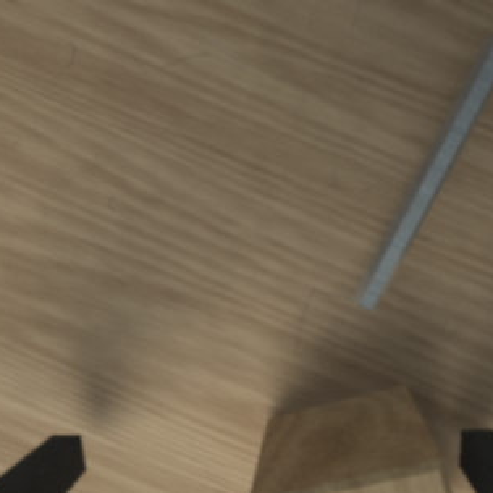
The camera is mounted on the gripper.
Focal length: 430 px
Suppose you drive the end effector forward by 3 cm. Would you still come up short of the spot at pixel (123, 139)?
no
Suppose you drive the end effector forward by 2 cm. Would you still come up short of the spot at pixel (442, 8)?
no
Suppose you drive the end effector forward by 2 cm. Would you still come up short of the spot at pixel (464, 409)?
no
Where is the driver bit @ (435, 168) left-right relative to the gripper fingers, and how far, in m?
0.038 to the right
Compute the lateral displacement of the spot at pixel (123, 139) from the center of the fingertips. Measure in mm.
36 to the left
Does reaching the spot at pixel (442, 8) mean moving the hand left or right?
right
